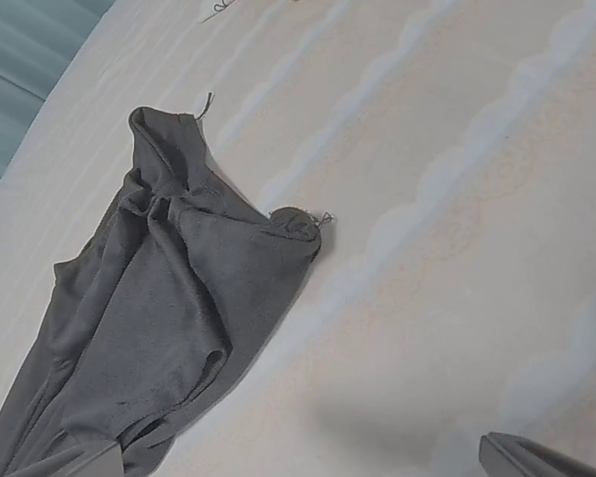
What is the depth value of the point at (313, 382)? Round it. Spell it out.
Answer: fifteen centimetres
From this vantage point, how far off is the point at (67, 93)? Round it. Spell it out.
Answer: eighty-four centimetres
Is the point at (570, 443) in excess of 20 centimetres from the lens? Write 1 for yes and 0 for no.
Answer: 0
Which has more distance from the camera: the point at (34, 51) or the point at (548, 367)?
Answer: the point at (34, 51)
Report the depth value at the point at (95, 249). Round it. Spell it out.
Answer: twenty-eight centimetres
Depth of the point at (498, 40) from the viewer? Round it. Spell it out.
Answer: fifteen centimetres
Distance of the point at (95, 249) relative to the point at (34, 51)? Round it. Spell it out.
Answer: one hundred fifty-four centimetres
